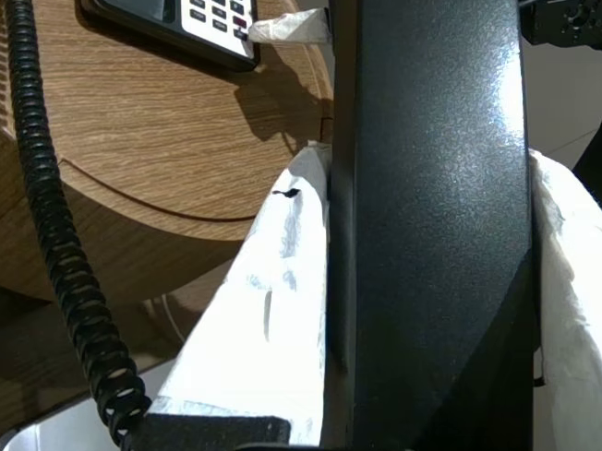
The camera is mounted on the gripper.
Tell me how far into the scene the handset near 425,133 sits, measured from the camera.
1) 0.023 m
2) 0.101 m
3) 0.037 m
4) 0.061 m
2)
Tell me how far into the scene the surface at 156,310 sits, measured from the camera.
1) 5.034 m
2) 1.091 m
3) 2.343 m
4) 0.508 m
2)
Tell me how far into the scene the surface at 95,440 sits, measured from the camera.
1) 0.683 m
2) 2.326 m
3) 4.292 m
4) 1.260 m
1)
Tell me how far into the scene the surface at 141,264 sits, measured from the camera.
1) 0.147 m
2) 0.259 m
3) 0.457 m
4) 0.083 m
3)
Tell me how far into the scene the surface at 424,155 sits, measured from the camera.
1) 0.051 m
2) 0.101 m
2)
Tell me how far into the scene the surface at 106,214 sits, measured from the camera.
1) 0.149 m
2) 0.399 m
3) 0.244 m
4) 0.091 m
2)
